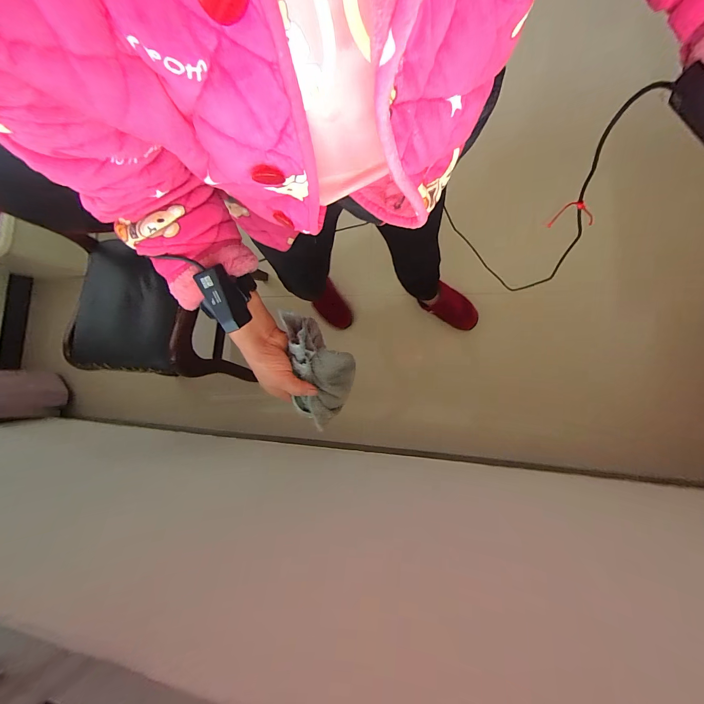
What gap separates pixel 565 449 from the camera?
1.51 meters

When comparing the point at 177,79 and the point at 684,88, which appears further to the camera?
the point at 684,88

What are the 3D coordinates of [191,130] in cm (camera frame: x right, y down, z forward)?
(-11.1, -15.3, 21.8)

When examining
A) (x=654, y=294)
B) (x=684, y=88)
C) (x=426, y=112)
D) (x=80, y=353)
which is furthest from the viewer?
(x=654, y=294)

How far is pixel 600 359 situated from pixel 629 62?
4.440ft

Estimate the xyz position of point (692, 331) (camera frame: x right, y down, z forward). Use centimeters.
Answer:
(144.6, -8.8, 133.3)

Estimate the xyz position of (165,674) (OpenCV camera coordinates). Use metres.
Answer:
(-0.340, 0.589, 0.573)

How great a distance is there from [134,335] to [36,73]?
1.04 m

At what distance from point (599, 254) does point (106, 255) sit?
7.182ft

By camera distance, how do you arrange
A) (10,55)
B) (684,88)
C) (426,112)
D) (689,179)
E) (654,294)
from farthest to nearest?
(654,294)
(689,179)
(684,88)
(426,112)
(10,55)

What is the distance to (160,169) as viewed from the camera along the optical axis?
0.29 meters

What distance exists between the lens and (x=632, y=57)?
1.715 feet

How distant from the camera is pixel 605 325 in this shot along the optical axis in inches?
59.97

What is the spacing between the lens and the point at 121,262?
3.842 feet

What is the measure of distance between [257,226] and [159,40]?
0.36 meters

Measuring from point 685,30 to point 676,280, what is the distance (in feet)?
5.44

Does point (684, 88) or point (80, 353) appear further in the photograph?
point (80, 353)

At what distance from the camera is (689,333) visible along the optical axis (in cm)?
134.3

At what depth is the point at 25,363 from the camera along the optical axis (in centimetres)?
205.2

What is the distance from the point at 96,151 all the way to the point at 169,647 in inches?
32.39

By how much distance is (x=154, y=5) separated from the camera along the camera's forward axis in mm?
142

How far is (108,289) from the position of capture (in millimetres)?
1137

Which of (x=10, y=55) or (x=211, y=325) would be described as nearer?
(x=10, y=55)
